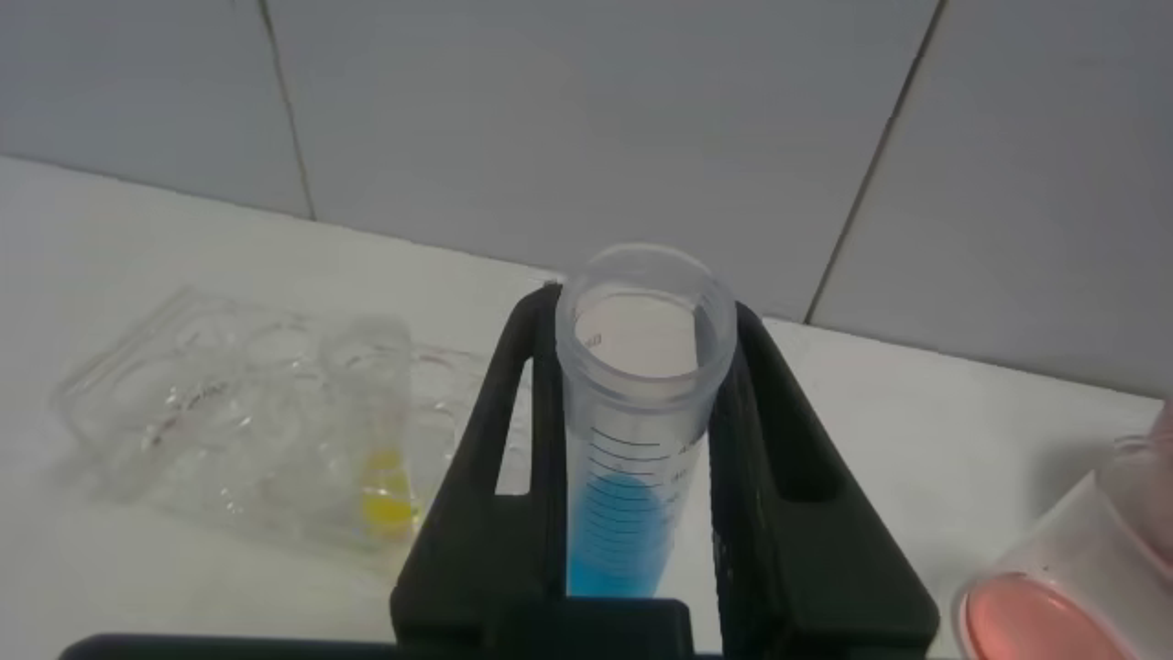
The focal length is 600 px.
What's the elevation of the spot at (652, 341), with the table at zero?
approx. 192 mm
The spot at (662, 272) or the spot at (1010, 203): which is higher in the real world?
the spot at (662, 272)
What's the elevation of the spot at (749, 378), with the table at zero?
approx. 196 mm
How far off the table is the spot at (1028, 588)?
approx. 0 mm
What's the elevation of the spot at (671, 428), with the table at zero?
approx. 183 mm
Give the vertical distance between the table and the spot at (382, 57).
approx. 140 mm
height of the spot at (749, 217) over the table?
approx. 76 mm
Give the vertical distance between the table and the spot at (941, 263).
approx. 70 mm
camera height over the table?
approx. 263 mm
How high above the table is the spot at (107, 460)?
approx. 0 mm
